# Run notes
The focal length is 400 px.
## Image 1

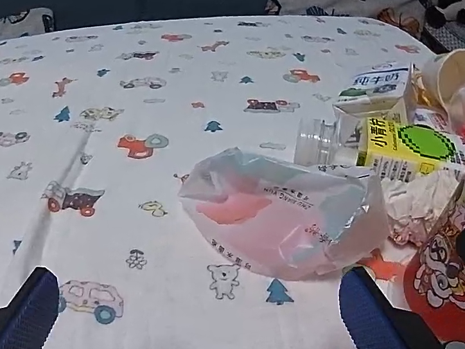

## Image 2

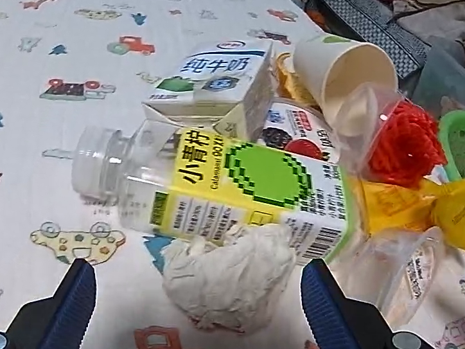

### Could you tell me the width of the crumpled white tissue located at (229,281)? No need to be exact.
Approx. 6 cm

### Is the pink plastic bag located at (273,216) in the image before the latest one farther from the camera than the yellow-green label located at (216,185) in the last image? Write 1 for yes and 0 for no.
1

